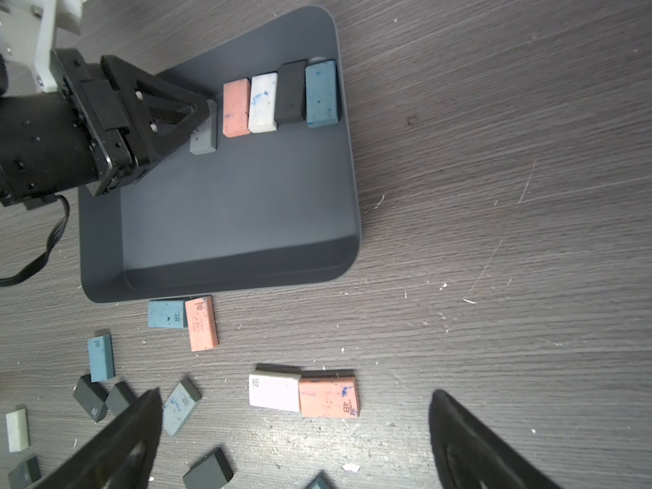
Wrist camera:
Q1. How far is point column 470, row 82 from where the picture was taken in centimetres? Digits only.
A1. 20.4

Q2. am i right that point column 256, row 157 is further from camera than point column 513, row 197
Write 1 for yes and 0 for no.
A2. 1

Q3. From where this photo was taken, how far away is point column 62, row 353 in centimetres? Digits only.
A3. 31.1

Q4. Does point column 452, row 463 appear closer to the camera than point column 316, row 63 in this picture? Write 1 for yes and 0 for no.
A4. 1

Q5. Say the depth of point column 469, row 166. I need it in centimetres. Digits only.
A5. 20.1

